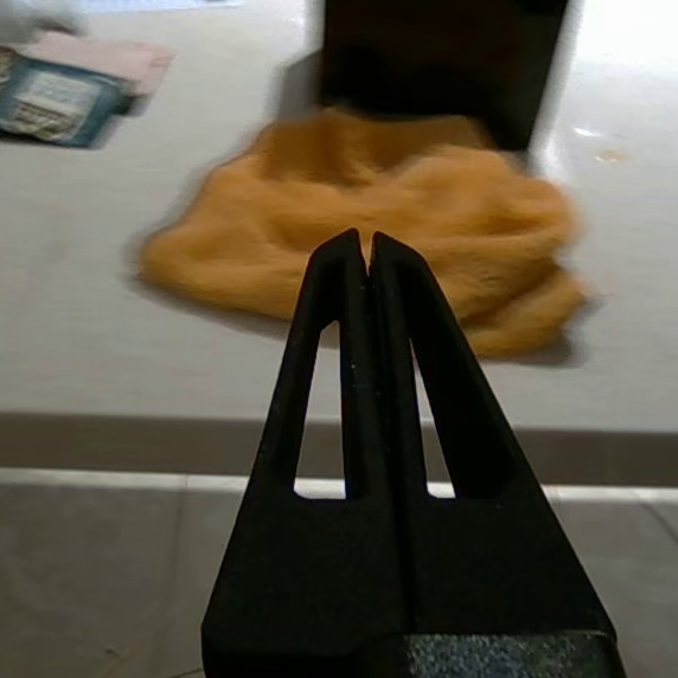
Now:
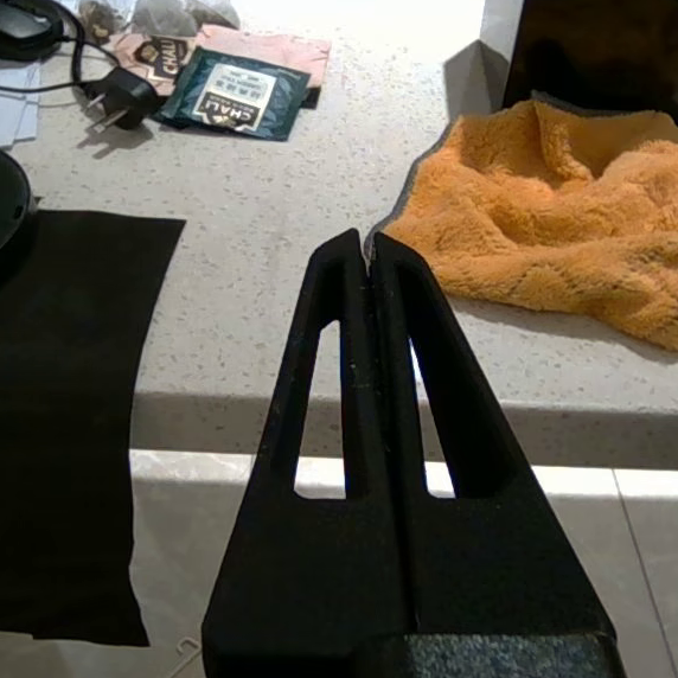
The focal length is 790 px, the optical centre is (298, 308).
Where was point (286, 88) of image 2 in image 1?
[105, 95]
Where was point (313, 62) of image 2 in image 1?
[149, 68]
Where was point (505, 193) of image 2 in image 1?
[286, 201]
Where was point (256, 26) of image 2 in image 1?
[103, 32]
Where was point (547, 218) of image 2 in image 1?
[321, 226]
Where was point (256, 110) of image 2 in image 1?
[70, 119]
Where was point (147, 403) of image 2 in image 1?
out of view
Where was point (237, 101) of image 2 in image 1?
[50, 109]
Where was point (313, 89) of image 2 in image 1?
[133, 96]
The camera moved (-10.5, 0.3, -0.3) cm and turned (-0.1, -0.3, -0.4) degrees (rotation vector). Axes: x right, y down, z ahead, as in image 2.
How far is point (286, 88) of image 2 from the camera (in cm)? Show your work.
In image 1: (105, 95)
Lens distortion: small
Without the rotation = (105, 95) rotated by (0.1, 0.3, 0.4) degrees = (111, 92)
Disparity in x = 111 - 286 = -175 px
Pixels from centre = 111 - 298 = -187 px
Depth = (focal length · move right - pixels from centre · move ahead) / disparity = (790 · (-10.5) - (-187) · (-0.3)) / (-175) = (-8295 - 56.1) / (-175) = -8351.1 / (-175) = 47.7 cm
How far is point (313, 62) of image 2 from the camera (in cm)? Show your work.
In image 1: (149, 68)
Lens distortion: small
Without the rotation = (149, 68) rotated by (0.1, 0.3, 0.4) degrees = (155, 66)
Disparity in x = 155 - 313 = -158 px
Pixels from centre = 155 - 298 = -143 px
Depth = (focal length · move right - pixels from centre · move ahead) / disparity = (790 · (-10.5) - (-143) · (-0.3)) / (-158) = (-8295 - 42.9) / (-158) = -8337.9 / (-158) = 52.8 cm
